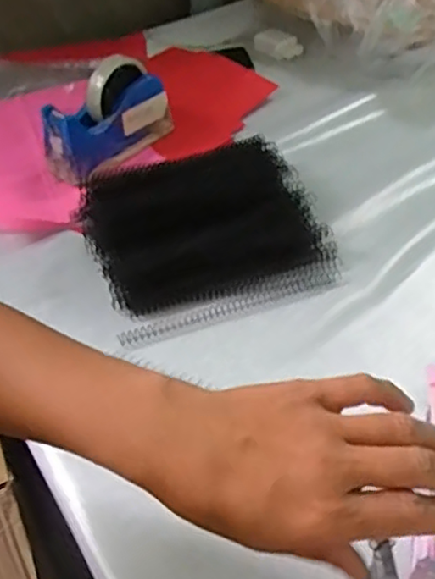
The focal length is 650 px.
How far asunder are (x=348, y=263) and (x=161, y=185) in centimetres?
20.1

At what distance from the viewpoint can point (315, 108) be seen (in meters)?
0.854

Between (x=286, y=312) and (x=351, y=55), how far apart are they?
1.529 ft

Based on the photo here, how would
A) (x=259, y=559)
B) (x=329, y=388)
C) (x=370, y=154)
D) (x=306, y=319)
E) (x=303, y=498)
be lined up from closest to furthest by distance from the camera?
(x=303, y=498), (x=329, y=388), (x=259, y=559), (x=306, y=319), (x=370, y=154)

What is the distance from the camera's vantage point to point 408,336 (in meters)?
0.583

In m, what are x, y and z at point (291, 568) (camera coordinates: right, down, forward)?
(0.050, 0.190, 0.449)

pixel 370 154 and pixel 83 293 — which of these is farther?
pixel 370 154

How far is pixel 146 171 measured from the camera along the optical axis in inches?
25.89

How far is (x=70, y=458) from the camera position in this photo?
49.2 cm

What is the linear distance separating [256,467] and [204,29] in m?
0.891

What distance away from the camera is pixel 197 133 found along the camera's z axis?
2.746 feet

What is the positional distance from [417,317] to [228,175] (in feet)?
0.755

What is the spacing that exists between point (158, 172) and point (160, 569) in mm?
371

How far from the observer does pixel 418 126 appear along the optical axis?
32.18 inches

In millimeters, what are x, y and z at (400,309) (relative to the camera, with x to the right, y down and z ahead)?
(169, 18, 601)

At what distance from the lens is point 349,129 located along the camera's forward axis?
0.819 m

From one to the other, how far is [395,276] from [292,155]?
9.01 inches

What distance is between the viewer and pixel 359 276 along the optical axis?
25.38 inches

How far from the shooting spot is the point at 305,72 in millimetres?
961

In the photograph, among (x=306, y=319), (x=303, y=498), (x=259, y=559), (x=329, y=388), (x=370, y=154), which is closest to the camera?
(x=303, y=498)

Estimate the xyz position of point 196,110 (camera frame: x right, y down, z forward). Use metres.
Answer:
(-0.027, -0.230, 0.829)

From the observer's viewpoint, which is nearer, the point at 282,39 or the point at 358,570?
the point at 358,570

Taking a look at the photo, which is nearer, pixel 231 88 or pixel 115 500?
pixel 115 500
